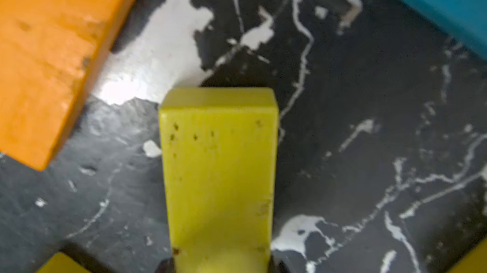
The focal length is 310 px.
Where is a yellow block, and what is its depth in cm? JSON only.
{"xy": [218, 123], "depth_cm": 7.3}
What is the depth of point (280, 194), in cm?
10.1
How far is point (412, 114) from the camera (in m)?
0.091
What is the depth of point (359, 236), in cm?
10.7
